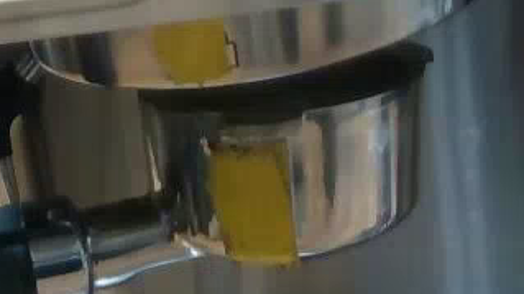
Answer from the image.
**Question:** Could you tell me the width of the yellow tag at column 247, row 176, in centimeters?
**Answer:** 1.6 centimeters.

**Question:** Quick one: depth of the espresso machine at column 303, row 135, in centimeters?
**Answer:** 19.1 centimeters.

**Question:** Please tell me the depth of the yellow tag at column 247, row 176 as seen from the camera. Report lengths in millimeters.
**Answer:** 198 millimeters.

